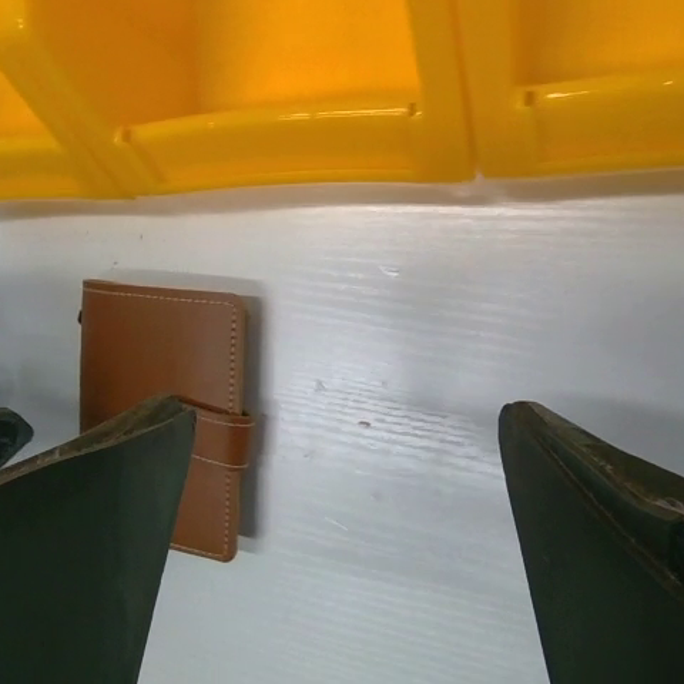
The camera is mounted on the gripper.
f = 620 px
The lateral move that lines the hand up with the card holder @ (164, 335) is 0.07 m to the left.
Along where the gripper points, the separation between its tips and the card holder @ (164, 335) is 0.07 m.
